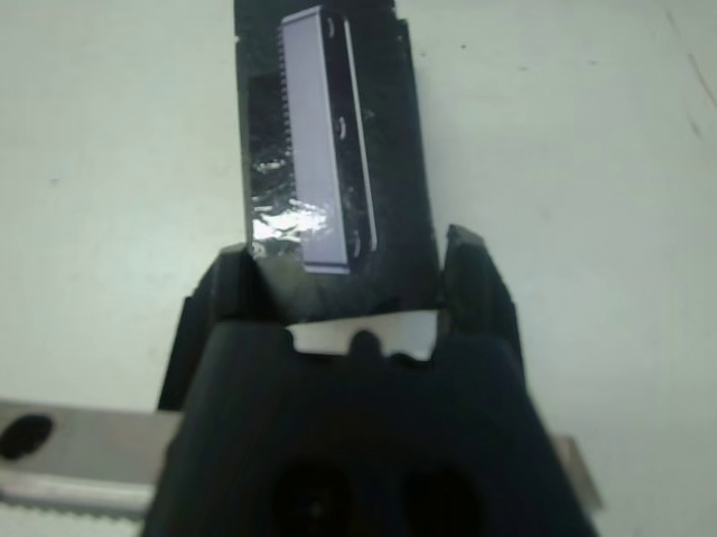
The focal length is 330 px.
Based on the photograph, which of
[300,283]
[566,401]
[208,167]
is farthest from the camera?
[208,167]

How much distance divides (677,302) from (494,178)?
8.7 cm

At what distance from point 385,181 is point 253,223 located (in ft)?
0.137

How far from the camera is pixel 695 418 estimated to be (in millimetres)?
118

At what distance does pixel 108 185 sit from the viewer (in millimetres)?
146

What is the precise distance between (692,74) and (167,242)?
0.261 metres

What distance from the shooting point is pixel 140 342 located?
0.429ft

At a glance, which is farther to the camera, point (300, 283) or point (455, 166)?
point (455, 166)

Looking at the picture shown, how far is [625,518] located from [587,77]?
187mm

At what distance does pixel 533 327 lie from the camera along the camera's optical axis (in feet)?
0.427

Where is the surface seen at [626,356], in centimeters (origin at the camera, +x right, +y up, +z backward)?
(11.1, -3.3, -12.5)

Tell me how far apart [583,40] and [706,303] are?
13.5cm

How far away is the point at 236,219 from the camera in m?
0.141

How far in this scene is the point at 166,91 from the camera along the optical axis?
6.24 inches

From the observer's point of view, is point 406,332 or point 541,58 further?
point 541,58

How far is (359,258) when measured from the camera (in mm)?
95

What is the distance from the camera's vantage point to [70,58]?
16.4 centimetres

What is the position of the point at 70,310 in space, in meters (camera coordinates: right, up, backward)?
(-0.110, -0.017, -0.134)

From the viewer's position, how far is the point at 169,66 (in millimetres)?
162

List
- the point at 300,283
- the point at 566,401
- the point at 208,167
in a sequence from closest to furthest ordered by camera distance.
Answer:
1. the point at 300,283
2. the point at 566,401
3. the point at 208,167

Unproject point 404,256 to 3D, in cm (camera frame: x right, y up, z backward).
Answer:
(1.9, 0.4, -9.5)

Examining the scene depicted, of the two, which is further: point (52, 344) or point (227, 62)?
point (227, 62)

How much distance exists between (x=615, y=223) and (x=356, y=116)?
120 millimetres
